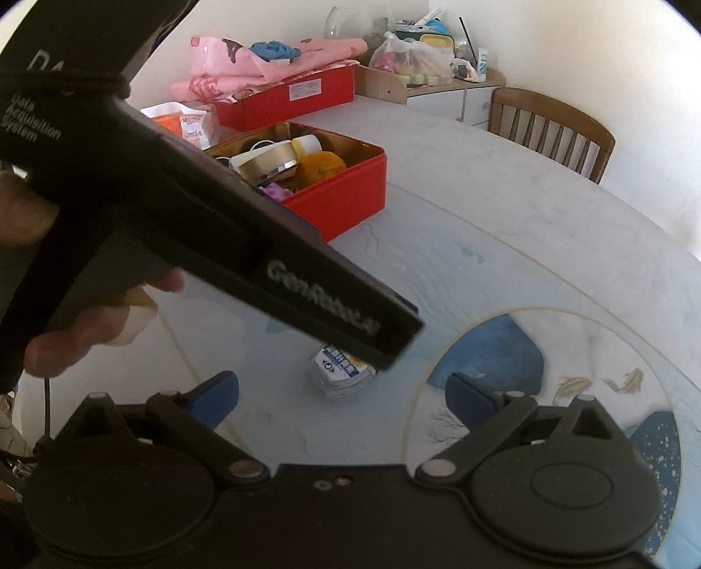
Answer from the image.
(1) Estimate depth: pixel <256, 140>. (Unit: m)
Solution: Approximately 0.375 meters.
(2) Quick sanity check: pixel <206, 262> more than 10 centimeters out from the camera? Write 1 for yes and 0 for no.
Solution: 0
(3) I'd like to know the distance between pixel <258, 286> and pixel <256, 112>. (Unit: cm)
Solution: Just about 58.2 centimeters.
